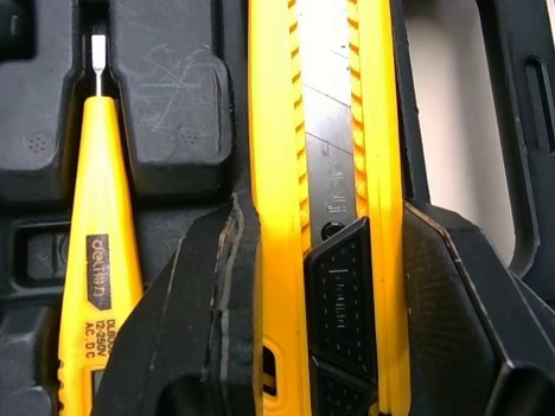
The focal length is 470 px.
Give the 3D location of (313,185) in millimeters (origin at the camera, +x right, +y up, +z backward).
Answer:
(8, 5, -98)

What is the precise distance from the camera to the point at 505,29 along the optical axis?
0.123 meters

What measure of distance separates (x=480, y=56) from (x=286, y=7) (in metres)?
0.073

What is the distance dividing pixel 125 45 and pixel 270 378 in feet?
0.262

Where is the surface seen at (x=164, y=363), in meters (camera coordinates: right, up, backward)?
(-0.014, -0.019, -0.059)

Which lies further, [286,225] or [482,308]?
[286,225]

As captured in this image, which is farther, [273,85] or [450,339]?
[273,85]

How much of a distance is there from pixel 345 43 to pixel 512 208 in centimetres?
6.4

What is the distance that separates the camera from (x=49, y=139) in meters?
0.102

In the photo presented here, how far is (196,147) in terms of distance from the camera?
0.101 m

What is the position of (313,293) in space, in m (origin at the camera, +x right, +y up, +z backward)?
(0.007, -0.017, -0.095)

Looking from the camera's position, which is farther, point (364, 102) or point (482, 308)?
point (364, 102)

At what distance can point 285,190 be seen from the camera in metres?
0.096

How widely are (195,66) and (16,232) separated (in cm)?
5.5

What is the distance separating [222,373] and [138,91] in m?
0.070

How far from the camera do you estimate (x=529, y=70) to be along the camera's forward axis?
124mm

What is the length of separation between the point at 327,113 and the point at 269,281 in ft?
0.123

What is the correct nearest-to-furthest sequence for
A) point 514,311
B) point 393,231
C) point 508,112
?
point 514,311, point 393,231, point 508,112

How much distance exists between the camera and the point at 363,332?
0.094 meters

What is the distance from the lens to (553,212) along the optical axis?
11.8 cm

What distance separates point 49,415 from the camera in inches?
3.91

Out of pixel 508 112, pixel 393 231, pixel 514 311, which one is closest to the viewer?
pixel 514 311

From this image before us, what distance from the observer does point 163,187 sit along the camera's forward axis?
0.105 meters
